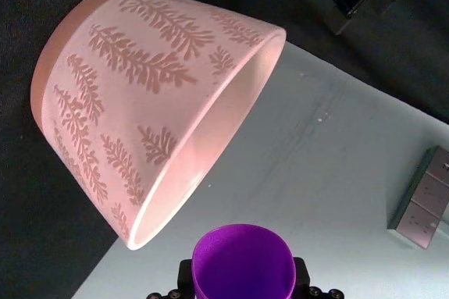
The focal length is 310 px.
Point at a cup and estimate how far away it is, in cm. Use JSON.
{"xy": [148, 78], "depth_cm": 11.0}
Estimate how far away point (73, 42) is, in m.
0.124
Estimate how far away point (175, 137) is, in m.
0.103
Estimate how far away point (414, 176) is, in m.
0.813
